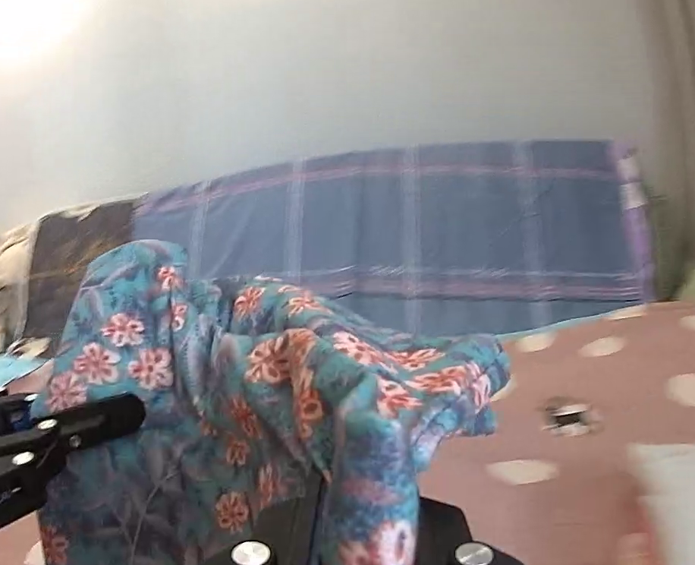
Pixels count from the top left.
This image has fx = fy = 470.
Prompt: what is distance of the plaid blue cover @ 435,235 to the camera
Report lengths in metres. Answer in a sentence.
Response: I'd estimate 1.150 m.

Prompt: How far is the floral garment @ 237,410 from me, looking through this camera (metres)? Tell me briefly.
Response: 0.157 m, roughly.

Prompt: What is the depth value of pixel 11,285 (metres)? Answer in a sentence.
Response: It's about 1.344 m away.

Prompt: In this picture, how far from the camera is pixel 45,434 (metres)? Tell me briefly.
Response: Around 0.139 m.

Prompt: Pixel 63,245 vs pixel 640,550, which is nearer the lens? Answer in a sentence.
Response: It looks like pixel 640,550 is nearer.

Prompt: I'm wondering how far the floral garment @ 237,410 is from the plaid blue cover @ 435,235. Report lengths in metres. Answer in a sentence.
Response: My estimate is 1.038 m.

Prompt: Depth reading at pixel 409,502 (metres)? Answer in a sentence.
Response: It's 0.091 m away.

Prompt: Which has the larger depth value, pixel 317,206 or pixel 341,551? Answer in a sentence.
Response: Pixel 317,206 is the more distant one.

